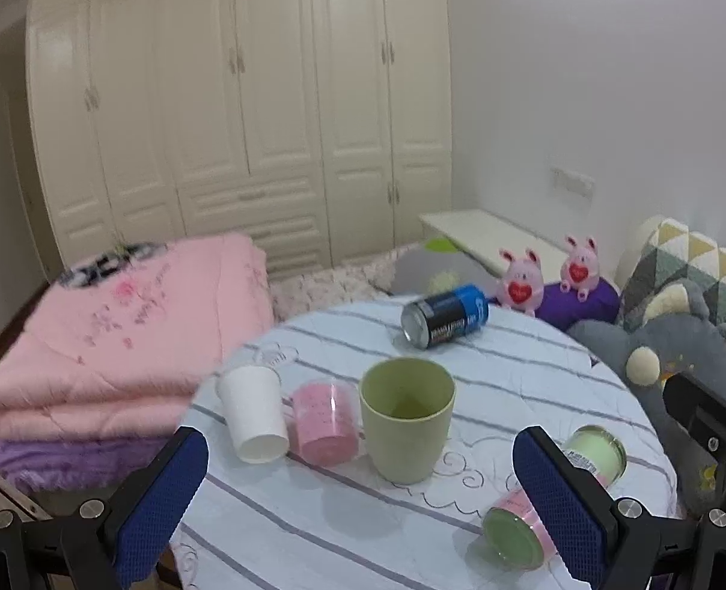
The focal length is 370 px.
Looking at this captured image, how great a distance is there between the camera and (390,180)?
206.1 cm

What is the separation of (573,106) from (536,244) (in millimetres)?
632

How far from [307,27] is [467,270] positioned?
4.848ft

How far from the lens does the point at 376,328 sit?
531 millimetres

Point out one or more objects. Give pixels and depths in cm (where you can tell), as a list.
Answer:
- pink cup (321, 421): 31.6 cm
- round table (341, 577): 22.4 cm
- folded pink quilt (126, 336): 81.6 cm
- white paper cup (252, 414): 32.1 cm
- green cup (405, 417)

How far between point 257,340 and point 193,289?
66.4 centimetres

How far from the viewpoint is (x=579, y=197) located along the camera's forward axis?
1.257m

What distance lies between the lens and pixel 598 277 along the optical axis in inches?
34.10

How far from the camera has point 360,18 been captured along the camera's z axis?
159.3cm

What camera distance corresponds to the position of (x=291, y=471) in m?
0.321

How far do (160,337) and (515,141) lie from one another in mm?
1644

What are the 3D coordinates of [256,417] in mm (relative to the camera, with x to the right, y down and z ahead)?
(-98, 113, 319)

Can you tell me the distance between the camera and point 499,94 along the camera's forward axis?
5.064 ft

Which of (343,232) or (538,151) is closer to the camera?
(538,151)

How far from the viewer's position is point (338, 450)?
1.025 ft

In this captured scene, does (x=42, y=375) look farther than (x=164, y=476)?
Yes

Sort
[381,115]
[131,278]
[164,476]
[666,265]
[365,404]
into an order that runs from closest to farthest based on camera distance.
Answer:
[164,476] < [365,404] < [666,265] < [131,278] < [381,115]

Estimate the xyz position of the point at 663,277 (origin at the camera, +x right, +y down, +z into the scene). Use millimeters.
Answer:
(810, -65, 758)
